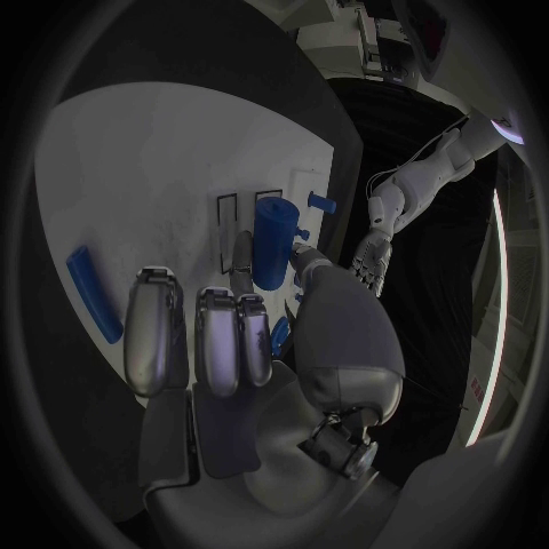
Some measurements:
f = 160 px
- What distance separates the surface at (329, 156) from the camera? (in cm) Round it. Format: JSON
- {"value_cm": 27}
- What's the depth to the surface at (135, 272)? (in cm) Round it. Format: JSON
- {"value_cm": 8}
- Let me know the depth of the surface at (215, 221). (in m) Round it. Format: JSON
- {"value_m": 0.13}
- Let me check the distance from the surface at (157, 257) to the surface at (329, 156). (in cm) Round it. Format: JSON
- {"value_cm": 32}
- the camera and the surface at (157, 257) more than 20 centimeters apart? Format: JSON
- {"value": false}
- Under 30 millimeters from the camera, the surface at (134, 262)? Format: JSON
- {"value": false}
